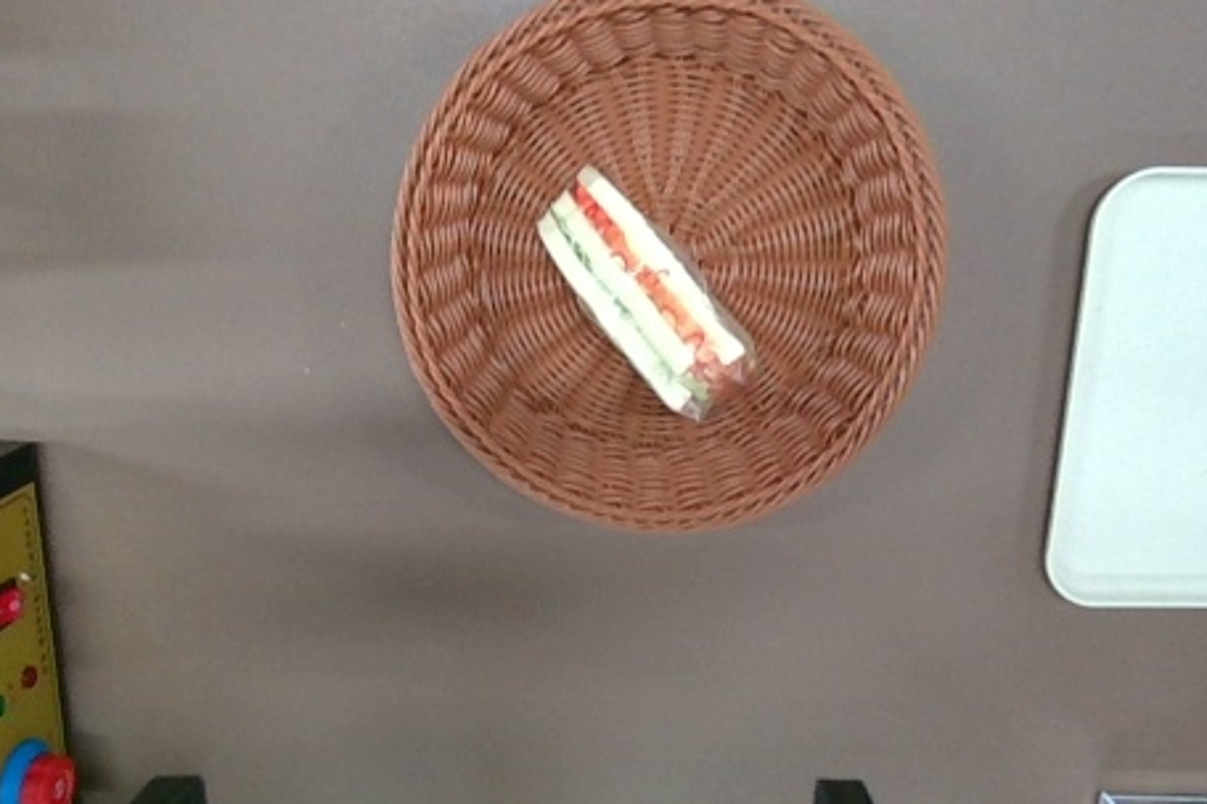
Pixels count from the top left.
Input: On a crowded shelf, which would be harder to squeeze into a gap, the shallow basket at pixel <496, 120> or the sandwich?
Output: The shallow basket.
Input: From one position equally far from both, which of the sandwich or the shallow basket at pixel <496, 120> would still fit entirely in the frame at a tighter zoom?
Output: The sandwich.
